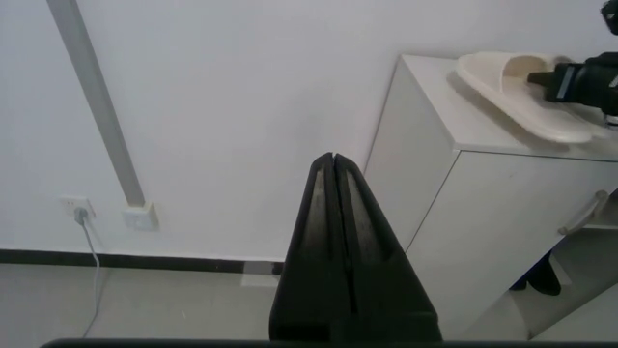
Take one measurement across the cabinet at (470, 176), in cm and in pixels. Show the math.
Physical size ≈ 32.2 cm
Edge pixels: (390, 91), (543, 253)
Size in pixels = √((543 − 390)² + (253 − 91)²) = 223 px
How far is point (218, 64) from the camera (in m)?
0.499
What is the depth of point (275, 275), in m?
0.880
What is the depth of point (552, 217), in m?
0.387
